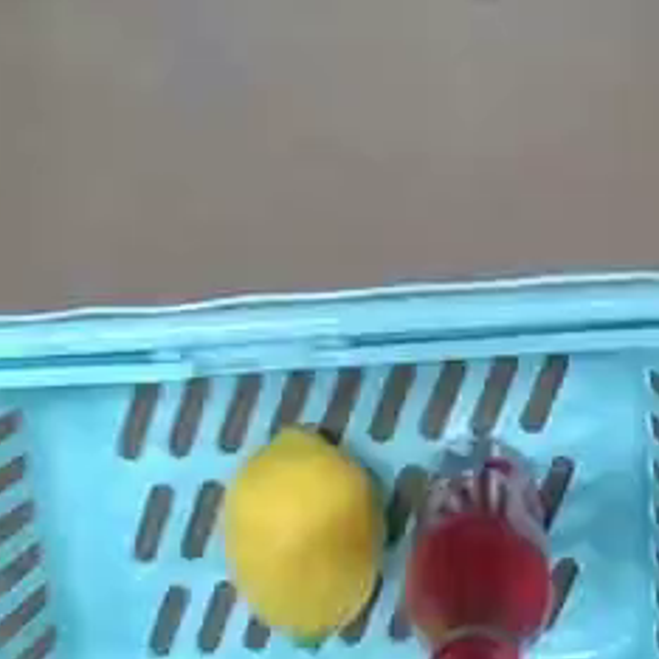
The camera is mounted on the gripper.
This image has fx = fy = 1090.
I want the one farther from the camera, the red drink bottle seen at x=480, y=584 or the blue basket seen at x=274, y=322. The red drink bottle.
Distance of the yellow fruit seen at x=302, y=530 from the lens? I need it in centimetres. 42.3cm, roughly.
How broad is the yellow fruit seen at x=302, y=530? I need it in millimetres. Around 76mm, I'd say.
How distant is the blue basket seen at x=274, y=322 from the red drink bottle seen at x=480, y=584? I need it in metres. 0.114m
